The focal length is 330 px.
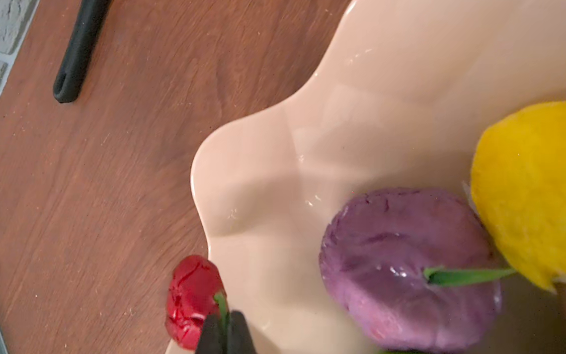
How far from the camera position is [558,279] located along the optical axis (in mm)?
106

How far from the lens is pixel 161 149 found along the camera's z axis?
0.25 meters

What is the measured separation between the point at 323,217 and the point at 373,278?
0.06m

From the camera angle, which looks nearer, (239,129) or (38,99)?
(239,129)

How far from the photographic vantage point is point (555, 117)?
11.6 centimetres

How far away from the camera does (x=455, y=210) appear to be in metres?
0.13

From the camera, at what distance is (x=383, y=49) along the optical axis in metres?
0.13

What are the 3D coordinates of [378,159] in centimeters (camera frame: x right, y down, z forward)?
(4.3, -0.9, 16.8)

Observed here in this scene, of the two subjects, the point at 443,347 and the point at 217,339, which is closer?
the point at 217,339

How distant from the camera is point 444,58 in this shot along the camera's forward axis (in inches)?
5.20

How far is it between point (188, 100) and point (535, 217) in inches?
7.91

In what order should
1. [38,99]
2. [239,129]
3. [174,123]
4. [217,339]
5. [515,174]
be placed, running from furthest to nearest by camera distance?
[38,99] → [174,123] → [239,129] → [515,174] → [217,339]

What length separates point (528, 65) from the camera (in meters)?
0.13

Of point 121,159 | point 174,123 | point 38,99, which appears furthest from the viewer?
point 38,99

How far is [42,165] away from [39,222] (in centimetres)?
5.5

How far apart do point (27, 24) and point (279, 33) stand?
0.41 m

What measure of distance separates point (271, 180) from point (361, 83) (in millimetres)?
57

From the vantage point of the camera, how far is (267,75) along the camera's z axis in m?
0.21

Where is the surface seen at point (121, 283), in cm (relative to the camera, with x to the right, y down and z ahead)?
(-13.0, 8.0, 26.0)

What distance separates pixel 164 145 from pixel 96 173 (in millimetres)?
85

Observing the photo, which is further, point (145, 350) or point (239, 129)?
point (145, 350)

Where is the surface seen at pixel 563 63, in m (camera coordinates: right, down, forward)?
(0.087, -0.035, 0.121)

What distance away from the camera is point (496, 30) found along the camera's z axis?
123mm
